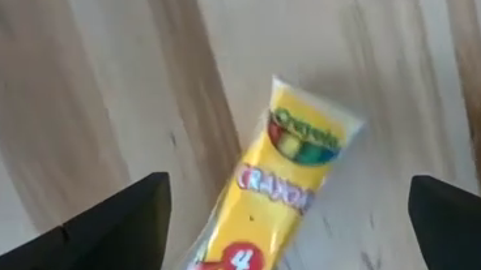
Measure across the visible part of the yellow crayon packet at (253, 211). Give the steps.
Actual size ≈ 2.9 cm
Edges: (221, 194), (295, 233)
Apparent size = √((295 - 221)² + (233 - 194)²) = 84 px
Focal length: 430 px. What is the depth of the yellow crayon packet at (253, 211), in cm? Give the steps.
Distance = focal length · actual size / apparent size = 430 · 2.9 / 84 = 14.8 cm
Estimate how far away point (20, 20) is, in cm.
15.1
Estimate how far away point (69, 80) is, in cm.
15.6
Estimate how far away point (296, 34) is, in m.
0.156
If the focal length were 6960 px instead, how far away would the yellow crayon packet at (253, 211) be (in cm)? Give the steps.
Distance = focal length · actual size / apparent size = 6960 · 2.9 / 84 = 240.3 cm
